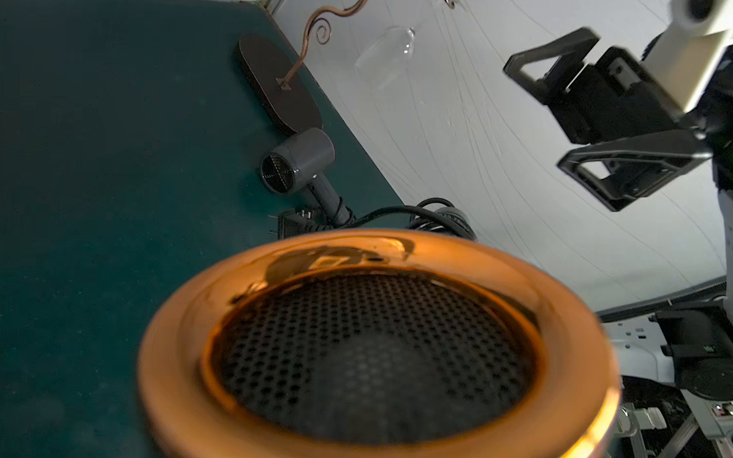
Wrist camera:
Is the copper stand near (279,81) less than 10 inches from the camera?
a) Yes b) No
b
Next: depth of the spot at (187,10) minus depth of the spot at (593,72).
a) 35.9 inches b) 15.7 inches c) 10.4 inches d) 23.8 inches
c
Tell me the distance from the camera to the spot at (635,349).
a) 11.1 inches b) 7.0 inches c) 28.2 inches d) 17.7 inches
d
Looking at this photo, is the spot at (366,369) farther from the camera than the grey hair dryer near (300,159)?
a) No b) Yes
a
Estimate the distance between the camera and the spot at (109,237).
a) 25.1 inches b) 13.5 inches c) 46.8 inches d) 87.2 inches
b
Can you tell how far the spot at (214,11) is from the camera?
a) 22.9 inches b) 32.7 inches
a
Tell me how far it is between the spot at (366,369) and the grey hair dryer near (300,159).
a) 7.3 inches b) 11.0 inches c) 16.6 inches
c
